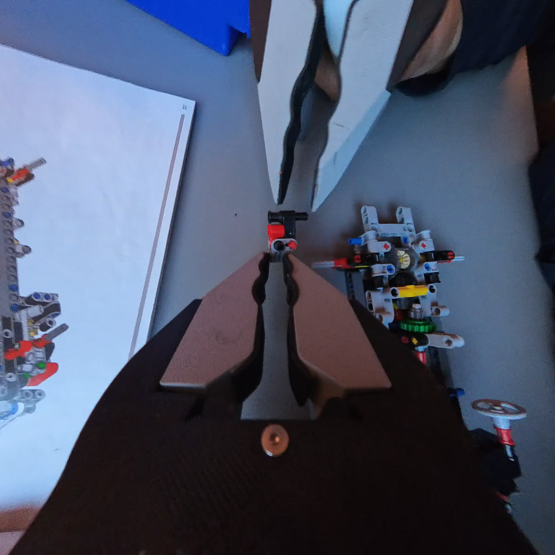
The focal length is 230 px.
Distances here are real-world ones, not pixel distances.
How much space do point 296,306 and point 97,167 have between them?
0.156 meters

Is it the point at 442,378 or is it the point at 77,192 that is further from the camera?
the point at 442,378

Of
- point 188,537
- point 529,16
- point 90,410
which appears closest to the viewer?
point 188,537

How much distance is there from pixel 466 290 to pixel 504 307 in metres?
0.045

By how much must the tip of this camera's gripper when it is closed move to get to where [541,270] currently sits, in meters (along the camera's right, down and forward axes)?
(0.265, 0.008, 0.081)

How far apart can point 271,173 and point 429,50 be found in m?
0.128

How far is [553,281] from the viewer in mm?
224

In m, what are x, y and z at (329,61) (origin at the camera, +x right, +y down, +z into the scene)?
(0.035, -0.146, 0.157)

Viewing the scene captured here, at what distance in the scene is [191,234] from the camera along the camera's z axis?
0.158 metres

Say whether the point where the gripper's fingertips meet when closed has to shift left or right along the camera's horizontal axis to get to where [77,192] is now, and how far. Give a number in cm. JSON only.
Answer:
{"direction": "left", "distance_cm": 12.1}

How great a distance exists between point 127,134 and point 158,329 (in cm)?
13.1

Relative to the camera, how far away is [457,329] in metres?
0.198

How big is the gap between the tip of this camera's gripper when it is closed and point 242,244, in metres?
0.029

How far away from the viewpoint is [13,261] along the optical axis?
0.127m

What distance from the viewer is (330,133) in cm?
12.0

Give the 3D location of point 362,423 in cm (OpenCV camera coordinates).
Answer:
(1.9, 3.3, 5.3)

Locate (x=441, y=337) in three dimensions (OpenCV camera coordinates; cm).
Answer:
(9.8, 3.6, 14.0)

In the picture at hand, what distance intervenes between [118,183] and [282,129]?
109 millimetres

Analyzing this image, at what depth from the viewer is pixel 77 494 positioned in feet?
0.149

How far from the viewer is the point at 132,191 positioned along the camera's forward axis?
0.149 m

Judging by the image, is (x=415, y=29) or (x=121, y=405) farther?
(x=415, y=29)

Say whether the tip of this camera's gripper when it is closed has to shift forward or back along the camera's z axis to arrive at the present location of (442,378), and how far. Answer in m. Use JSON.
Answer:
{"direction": "forward", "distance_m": 0.023}

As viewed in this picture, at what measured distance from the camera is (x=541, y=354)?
8.51 inches

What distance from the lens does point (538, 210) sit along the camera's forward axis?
0.240 metres

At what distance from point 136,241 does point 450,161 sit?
0.287m

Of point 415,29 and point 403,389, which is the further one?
point 415,29

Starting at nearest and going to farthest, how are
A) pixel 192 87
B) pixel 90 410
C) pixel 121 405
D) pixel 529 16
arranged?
1. pixel 121 405
2. pixel 90 410
3. pixel 192 87
4. pixel 529 16
